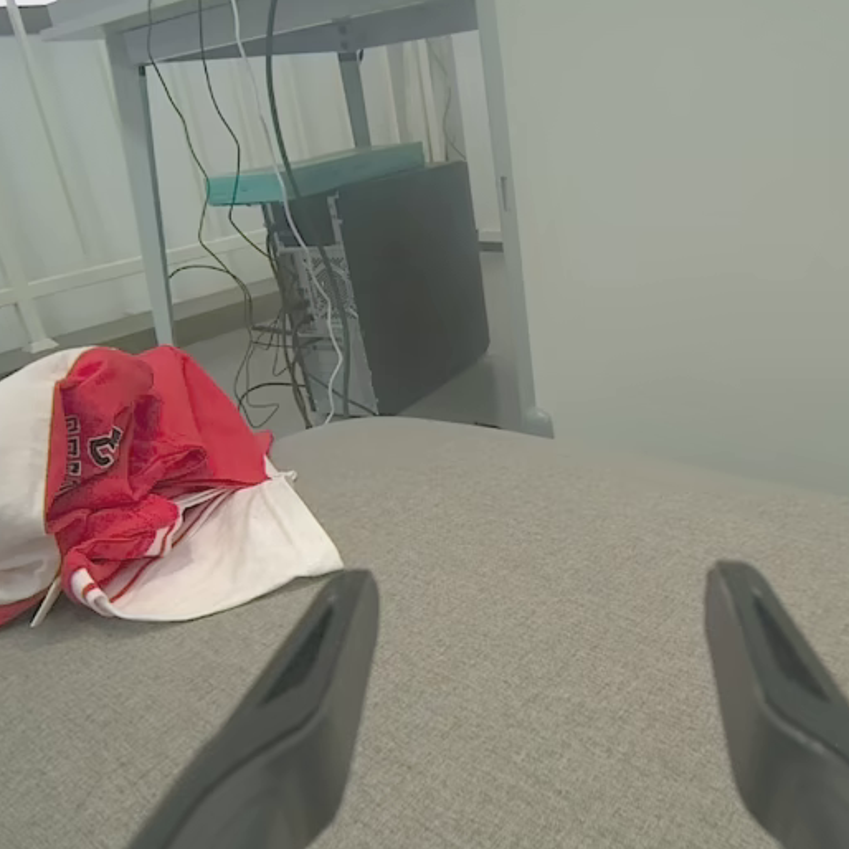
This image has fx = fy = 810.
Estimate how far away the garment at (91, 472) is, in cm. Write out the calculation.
Actual span ≈ 13.2 cm
Edge pixels: (75, 351), (110, 614)
Span in the image = √((110 - 75)² + (614 - 351)²) = 265 px
Distance = focal length · actual span / span in the image = 810 · 13.2 / 265 = 40.3 cm
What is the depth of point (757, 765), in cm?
8.3
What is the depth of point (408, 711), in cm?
31.1
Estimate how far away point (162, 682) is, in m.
0.35
